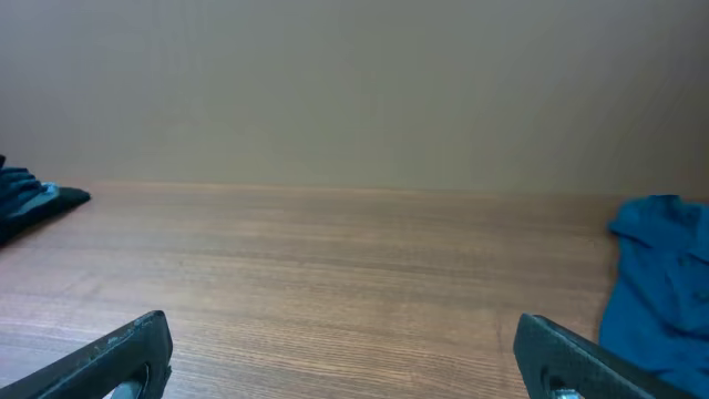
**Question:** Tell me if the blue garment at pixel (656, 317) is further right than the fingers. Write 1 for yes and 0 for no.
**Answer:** 1

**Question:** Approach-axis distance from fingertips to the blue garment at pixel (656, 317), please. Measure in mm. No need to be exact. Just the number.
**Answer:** 174

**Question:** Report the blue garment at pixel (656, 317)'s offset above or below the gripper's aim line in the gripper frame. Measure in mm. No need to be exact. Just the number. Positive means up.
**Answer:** -157

